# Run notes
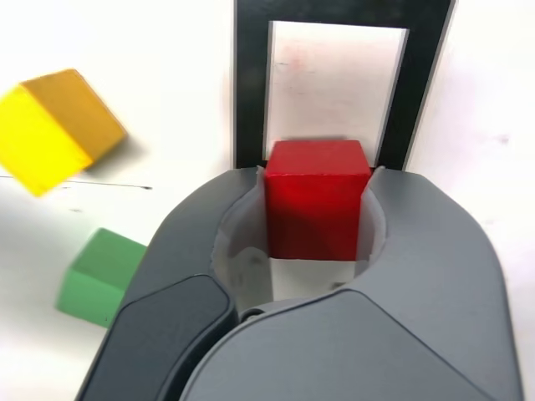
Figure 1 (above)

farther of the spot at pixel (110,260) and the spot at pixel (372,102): the spot at pixel (110,260)
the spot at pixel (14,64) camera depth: 163 mm
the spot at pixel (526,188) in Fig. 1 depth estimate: 187 mm
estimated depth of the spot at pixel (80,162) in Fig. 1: 145 mm
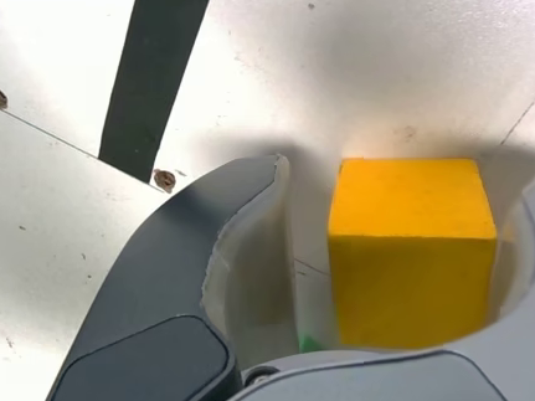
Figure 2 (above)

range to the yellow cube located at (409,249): 115 mm
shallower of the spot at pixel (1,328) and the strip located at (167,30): the strip located at (167,30)
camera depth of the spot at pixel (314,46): 135 mm
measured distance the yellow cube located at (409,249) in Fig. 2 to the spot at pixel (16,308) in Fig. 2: 199 mm
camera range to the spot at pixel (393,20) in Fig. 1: 147 mm
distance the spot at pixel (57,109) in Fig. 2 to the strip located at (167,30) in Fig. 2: 51 mm
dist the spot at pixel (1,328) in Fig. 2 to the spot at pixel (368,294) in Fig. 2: 205 mm
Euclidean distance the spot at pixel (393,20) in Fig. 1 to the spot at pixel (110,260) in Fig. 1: 200 mm
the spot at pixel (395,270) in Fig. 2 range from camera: 119 mm
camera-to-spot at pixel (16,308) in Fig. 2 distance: 234 mm
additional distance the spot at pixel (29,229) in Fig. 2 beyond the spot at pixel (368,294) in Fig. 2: 77 mm
